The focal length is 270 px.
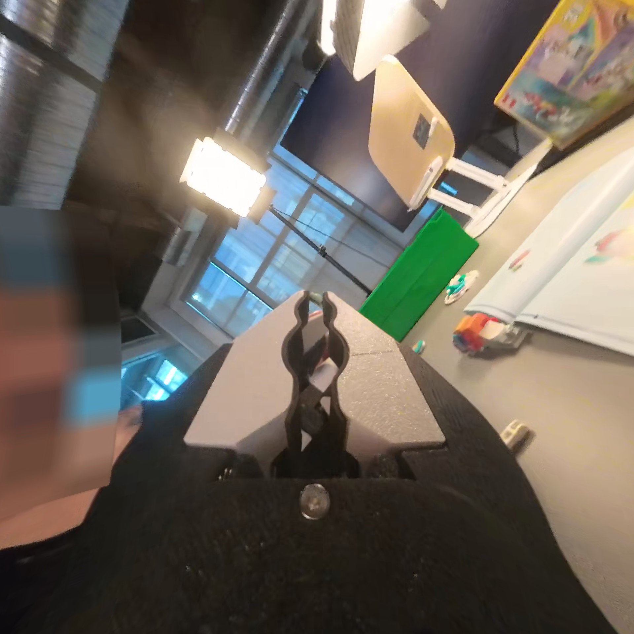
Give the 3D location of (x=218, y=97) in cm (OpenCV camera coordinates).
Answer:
(-96.4, -215.4, 261.2)

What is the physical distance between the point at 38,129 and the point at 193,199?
3.518 feet

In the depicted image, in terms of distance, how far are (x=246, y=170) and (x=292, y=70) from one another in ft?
8.739

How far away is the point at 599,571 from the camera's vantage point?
0.087 meters

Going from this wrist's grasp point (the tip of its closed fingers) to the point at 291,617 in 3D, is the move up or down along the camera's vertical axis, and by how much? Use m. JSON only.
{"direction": "down", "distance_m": 0.056}

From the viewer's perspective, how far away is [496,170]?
2.358 m

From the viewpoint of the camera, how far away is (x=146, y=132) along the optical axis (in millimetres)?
2269

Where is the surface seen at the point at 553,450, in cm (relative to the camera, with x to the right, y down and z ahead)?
(11.2, 6.3, 12.6)

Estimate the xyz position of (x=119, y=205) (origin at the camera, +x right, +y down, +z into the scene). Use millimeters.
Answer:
(-1810, -1020, 2441)

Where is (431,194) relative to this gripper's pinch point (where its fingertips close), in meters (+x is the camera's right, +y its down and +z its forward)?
(0.305, -0.314, 0.558)

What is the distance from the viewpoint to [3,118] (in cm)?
128.1

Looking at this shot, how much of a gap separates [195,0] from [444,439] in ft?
10.795

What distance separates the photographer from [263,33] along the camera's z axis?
2269 millimetres

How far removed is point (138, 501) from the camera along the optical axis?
0.176 feet

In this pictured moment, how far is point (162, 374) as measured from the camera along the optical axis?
377.5cm

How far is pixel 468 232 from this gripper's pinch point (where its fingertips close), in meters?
0.660

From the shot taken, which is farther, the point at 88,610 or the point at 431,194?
the point at 431,194

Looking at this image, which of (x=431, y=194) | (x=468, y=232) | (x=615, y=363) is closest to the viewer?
(x=615, y=363)

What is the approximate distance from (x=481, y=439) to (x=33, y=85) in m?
2.196

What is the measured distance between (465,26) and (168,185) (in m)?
2.580

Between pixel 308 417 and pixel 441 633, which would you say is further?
pixel 308 417

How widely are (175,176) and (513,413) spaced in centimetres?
324.6

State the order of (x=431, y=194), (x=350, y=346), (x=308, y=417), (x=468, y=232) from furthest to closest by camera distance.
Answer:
(x=431, y=194) → (x=468, y=232) → (x=308, y=417) → (x=350, y=346)

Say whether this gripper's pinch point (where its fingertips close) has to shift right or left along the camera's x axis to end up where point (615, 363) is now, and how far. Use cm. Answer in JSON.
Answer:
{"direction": "right", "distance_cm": 14.5}

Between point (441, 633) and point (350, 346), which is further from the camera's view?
point (350, 346)

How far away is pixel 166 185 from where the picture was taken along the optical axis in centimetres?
264.9

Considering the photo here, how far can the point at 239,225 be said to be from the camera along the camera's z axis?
3.432 metres
